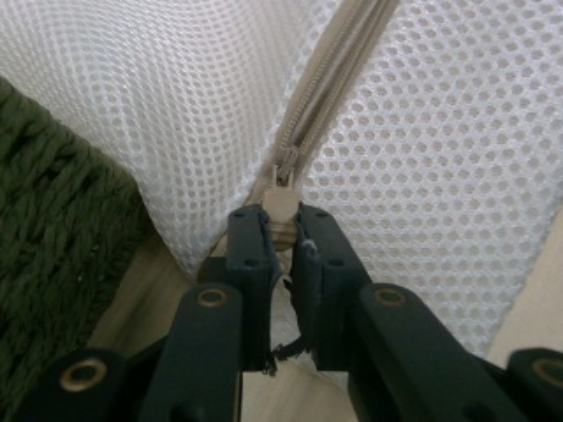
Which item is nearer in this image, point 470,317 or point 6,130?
point 6,130

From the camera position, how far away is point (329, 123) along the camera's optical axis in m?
0.115

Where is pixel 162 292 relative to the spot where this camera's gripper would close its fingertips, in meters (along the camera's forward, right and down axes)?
(0.022, -0.042, 0.022)

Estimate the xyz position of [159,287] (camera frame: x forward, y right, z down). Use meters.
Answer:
(0.136, -0.045, 0.028)

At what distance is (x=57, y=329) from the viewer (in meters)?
0.110

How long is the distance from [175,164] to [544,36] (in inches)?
5.16

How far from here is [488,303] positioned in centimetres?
10.4

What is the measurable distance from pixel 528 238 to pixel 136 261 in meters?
0.134

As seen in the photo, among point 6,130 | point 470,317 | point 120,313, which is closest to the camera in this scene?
point 6,130

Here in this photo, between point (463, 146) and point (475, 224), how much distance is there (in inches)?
0.86

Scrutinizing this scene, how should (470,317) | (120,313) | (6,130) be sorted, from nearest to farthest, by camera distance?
(6,130) → (470,317) → (120,313)

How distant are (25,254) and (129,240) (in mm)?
42

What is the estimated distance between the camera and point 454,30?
133 mm

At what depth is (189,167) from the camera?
0.383 feet

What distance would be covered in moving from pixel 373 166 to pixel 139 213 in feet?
0.245

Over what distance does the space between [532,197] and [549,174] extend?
1.0 centimetres

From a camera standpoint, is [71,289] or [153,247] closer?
[71,289]

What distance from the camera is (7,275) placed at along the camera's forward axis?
0.285ft

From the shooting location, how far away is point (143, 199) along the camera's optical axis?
0.392ft

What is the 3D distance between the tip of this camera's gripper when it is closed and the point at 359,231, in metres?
0.023

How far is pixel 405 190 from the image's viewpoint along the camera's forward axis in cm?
10.9

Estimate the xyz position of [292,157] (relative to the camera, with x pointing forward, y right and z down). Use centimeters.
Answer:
(11.4, 0.3, -1.6)

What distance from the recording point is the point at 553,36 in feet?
0.447

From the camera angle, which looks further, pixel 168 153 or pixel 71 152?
pixel 168 153

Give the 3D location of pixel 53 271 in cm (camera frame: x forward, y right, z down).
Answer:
(10.1, -6.4, 1.7)

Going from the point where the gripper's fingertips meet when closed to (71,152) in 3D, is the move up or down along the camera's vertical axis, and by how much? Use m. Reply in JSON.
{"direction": "up", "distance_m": 0.022}

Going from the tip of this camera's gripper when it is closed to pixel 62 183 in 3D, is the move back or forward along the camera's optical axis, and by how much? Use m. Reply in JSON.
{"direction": "back", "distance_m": 0.023}
